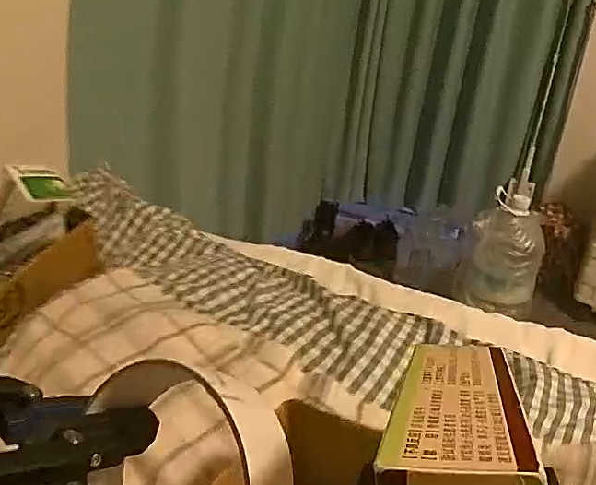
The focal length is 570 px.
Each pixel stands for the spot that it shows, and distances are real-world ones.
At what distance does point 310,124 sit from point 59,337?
1.786 m

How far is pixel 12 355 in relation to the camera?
0.514m

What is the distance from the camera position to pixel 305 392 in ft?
1.742

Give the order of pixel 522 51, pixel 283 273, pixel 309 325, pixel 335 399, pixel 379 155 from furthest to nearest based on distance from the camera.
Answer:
pixel 379 155 > pixel 522 51 > pixel 283 273 > pixel 309 325 > pixel 335 399

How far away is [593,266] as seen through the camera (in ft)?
6.003

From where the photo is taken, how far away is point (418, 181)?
2.487 meters

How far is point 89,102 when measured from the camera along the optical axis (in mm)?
1102

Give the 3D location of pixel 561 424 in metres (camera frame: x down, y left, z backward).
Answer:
(0.180, -0.258, -0.499)

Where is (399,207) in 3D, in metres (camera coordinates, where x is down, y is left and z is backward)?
(-0.163, -0.455, -2.559)

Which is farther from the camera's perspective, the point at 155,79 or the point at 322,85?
the point at 322,85

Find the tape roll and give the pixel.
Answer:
(265, 455)

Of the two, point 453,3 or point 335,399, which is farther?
point 453,3

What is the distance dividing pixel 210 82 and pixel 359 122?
3.536 ft

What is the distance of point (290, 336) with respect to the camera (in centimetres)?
60.4

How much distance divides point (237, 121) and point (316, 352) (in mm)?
1214

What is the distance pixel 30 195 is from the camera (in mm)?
693

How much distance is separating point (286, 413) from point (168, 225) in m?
0.500

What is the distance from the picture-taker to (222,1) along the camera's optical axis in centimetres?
141.5
